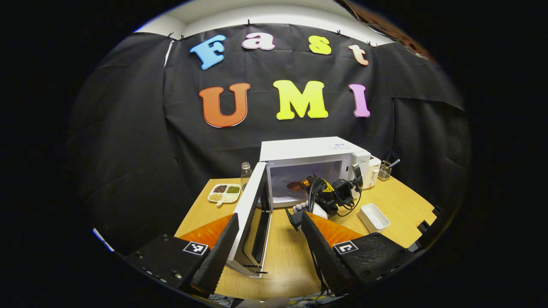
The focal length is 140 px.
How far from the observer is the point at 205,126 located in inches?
27.40

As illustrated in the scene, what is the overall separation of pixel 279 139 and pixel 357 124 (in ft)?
1.883

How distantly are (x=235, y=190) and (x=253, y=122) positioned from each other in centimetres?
43.0

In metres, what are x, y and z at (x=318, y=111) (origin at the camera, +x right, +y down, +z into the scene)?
(0.284, -0.323, 0.780)

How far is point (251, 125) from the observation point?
2.464 ft

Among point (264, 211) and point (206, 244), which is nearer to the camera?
point (206, 244)

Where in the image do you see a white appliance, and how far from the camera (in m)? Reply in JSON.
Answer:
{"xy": [373, 171], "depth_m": 0.489}

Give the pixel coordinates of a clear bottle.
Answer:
(245, 172)

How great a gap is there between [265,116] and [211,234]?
73.9cm

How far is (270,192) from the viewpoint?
1.474ft

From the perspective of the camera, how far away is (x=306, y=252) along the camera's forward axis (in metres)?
0.284

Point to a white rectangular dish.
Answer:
(373, 217)

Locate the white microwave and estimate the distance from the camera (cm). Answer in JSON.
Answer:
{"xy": [314, 150], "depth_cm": 45.0}

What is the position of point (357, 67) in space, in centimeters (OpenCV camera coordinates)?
(64.6, -76.9, 67.5)

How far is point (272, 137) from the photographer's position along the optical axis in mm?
791

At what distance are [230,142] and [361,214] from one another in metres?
0.749

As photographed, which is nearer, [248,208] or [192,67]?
[248,208]

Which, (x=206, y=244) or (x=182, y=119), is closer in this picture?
(x=206, y=244)

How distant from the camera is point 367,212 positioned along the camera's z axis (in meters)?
0.381

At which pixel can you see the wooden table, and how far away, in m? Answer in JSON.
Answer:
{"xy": [286, 252], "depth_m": 0.292}

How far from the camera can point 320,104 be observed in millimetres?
771

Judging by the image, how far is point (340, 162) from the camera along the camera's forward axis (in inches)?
17.33
